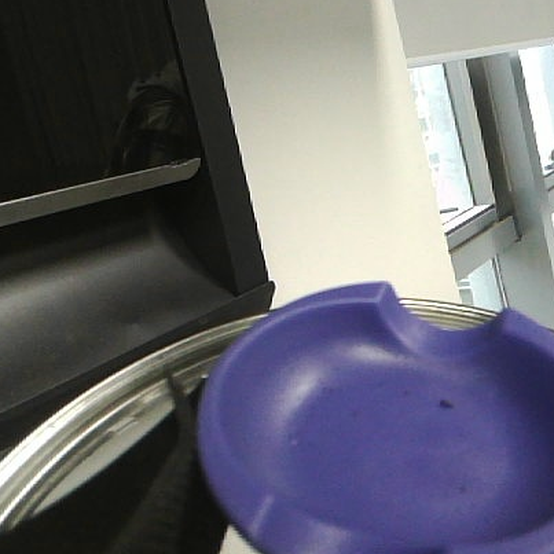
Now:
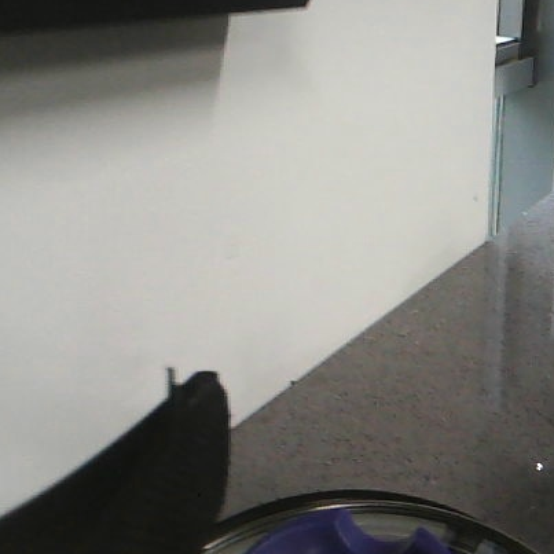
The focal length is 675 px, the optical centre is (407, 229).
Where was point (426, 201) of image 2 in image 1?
hidden
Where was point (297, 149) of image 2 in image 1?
hidden
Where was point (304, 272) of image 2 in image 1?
hidden
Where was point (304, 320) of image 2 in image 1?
hidden
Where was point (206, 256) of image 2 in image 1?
hidden
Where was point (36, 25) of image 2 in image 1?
hidden
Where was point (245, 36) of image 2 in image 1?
hidden
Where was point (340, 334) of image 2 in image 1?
hidden
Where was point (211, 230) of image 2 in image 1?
hidden
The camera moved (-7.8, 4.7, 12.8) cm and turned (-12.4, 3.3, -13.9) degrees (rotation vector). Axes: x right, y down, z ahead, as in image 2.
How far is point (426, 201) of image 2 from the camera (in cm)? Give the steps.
Match in image 1: hidden, so can't triangulate
Depth ≈ 67.9 cm
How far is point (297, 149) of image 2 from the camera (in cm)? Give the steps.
Match in image 1: hidden, so can't triangulate
Depth ≈ 49.4 cm
